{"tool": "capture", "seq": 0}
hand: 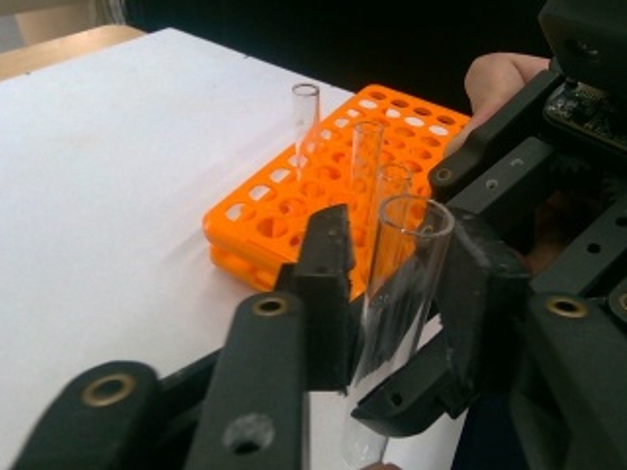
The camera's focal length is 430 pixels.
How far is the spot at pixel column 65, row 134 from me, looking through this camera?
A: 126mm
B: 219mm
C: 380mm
C: 380mm
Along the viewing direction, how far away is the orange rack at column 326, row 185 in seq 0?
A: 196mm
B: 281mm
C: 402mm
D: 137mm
B: 281mm
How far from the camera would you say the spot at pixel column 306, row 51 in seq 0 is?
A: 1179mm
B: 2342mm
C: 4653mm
A: 1179mm
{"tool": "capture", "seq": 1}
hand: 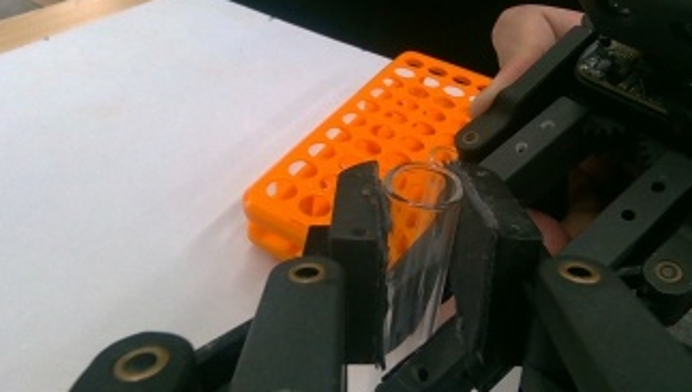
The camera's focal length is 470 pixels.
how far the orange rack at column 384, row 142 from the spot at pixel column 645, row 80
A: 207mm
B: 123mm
A: 207mm
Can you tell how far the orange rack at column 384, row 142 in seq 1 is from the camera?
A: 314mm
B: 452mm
A: 314mm
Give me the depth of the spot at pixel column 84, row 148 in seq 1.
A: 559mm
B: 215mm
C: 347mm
C: 347mm
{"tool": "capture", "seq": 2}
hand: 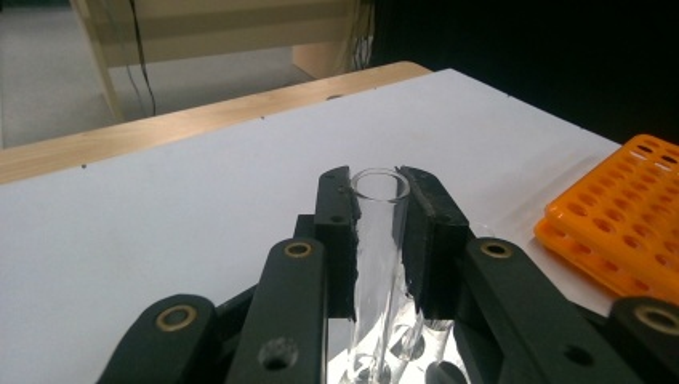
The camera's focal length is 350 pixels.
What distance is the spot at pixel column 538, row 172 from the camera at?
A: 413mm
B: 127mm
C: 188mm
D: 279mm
A: 413mm
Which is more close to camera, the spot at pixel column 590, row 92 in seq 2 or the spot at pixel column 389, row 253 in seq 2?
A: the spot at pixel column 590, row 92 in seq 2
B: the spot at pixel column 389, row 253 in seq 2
B: the spot at pixel column 389, row 253 in seq 2
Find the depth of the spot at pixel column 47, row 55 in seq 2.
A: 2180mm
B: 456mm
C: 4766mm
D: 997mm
A: 2180mm
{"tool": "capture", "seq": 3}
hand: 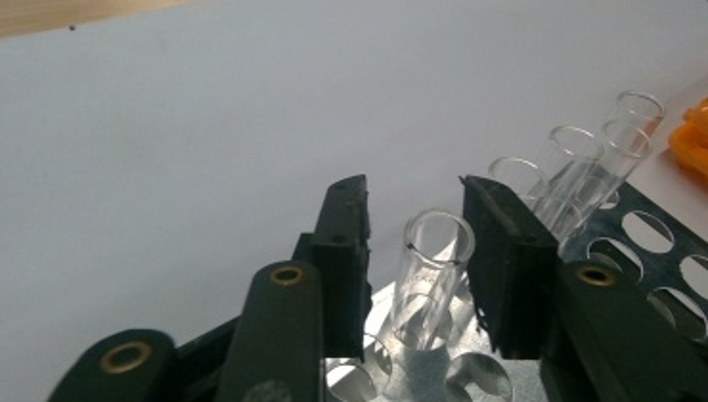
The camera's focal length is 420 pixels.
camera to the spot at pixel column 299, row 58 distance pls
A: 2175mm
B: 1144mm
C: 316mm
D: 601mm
C: 316mm
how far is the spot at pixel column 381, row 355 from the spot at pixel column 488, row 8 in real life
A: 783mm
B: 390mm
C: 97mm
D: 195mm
B: 390mm
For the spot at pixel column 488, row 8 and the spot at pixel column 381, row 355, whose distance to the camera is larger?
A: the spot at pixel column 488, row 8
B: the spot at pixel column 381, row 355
A: the spot at pixel column 488, row 8
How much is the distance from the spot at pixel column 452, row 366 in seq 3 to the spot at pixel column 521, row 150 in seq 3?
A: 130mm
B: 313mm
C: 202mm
C: 202mm
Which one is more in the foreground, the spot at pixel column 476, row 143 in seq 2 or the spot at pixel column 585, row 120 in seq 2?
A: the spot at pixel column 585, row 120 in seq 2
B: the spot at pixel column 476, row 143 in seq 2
B: the spot at pixel column 476, row 143 in seq 2
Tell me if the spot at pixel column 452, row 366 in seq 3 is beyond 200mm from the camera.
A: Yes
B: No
B: No
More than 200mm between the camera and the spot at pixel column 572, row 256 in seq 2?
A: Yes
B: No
A: Yes
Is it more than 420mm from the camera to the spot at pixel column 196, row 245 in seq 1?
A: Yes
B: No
B: No
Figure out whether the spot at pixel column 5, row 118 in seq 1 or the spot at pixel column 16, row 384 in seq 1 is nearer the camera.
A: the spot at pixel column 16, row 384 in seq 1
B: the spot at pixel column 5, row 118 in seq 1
A: the spot at pixel column 16, row 384 in seq 1
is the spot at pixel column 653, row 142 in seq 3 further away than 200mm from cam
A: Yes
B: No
A: Yes
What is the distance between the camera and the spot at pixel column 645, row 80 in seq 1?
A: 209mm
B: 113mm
B: 113mm
